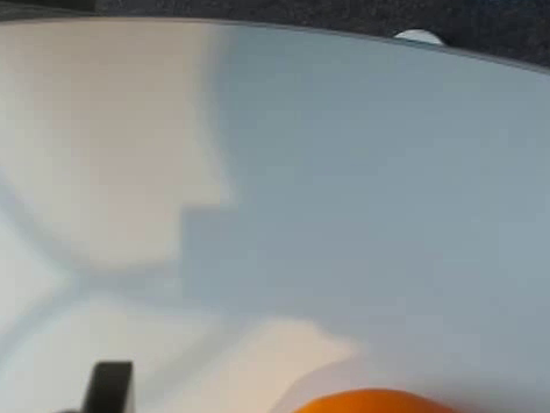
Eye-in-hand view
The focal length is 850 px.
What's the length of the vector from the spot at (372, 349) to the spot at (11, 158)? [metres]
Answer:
Approximately 0.121m.
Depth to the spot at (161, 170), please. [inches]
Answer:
Depth: 9.5in.
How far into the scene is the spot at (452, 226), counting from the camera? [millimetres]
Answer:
Looks like 225mm.
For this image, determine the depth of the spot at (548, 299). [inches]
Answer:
Roughly 8.8in.
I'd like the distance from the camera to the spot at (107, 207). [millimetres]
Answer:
It's roughly 248mm from the lens.
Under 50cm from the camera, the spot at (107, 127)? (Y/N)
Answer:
Y
